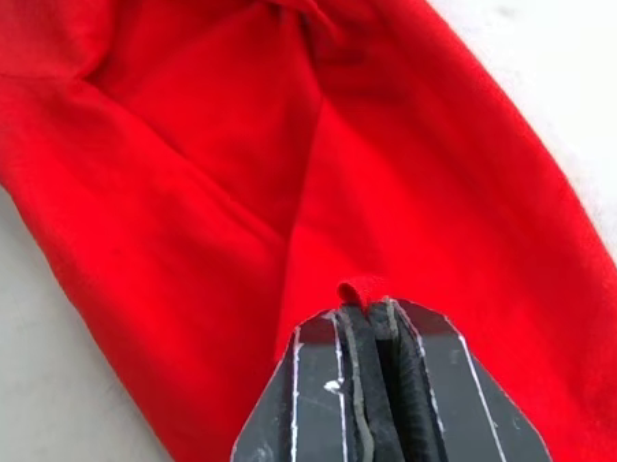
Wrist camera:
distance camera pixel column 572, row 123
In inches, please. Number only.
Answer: 7.4
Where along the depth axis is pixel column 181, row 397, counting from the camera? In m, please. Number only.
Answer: 0.140
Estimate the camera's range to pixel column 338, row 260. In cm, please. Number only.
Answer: 15.6
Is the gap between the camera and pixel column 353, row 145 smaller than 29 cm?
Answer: Yes.
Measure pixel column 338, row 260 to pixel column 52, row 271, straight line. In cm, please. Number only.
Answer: 8.6
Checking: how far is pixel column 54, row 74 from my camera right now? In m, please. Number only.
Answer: 0.194
